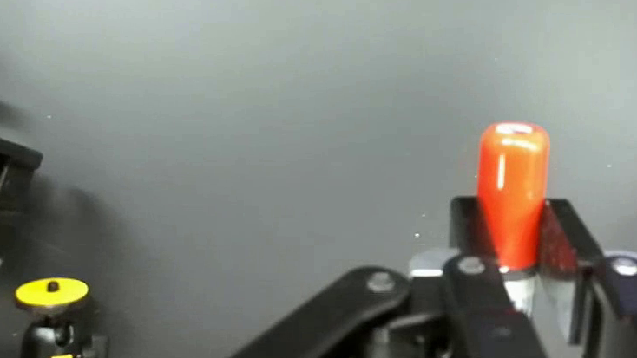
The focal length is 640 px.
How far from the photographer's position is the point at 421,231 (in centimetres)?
39.0

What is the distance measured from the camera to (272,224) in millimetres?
397

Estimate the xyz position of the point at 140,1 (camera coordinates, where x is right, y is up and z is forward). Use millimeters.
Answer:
(-112, 113, 422)

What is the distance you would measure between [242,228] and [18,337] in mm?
141

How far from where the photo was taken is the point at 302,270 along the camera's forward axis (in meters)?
0.392

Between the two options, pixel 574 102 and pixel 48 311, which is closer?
pixel 48 311

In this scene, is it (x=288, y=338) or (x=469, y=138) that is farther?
(x=469, y=138)

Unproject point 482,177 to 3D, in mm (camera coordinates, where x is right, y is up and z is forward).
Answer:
(43, 0, 164)

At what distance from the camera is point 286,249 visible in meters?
0.394

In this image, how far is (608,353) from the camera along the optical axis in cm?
11.7

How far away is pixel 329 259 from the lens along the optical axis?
1.285 ft

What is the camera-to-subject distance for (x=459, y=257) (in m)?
0.128

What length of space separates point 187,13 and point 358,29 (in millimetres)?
109

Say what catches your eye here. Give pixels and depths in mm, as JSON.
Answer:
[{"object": "pen", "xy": [514, 178], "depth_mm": 158}]

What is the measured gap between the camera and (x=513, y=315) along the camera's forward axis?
101 mm

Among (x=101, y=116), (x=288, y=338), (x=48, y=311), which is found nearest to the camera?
(x=288, y=338)

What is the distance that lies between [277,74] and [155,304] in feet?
0.518
